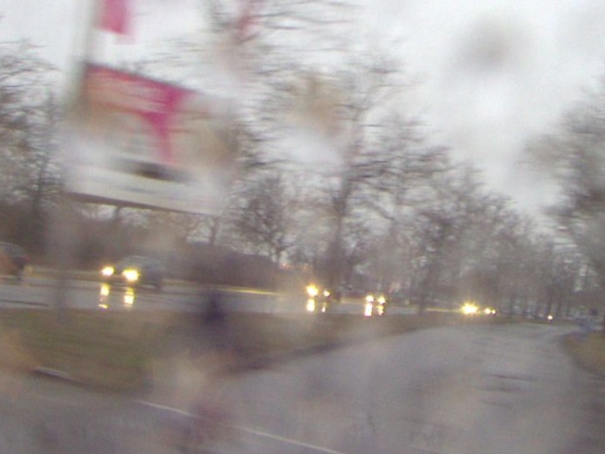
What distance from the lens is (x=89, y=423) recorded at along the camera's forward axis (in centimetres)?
860

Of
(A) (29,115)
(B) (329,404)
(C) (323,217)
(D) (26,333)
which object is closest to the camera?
(B) (329,404)

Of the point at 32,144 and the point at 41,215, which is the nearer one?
the point at 32,144

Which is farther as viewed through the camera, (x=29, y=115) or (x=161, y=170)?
(x=29, y=115)

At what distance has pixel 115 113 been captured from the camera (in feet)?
53.2

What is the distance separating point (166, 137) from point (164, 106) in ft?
1.71

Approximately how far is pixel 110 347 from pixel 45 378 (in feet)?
10.4

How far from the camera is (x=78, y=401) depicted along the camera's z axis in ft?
32.4

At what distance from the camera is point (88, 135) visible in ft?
52.1

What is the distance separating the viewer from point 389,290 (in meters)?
53.0

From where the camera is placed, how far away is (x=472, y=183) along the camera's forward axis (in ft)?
222

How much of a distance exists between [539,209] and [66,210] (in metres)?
62.5

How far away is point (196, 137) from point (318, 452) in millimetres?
9654

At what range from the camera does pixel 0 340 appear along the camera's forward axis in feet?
44.4

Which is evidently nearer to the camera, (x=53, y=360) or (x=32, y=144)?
(x=53, y=360)

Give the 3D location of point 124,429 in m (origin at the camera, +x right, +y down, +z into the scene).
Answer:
(-1.65, 1.80, 8.44)

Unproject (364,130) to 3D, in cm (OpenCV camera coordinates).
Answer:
(251, -374, 3796)

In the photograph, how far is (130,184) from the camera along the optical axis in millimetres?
16420

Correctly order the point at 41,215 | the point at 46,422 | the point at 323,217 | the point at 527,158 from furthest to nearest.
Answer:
1. the point at 41,215
2. the point at 527,158
3. the point at 323,217
4. the point at 46,422

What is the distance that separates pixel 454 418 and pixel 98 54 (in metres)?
10.8

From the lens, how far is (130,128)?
1641cm

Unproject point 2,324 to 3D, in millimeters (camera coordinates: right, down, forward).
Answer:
(-5211, 1650, 16017)

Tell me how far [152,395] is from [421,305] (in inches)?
2271
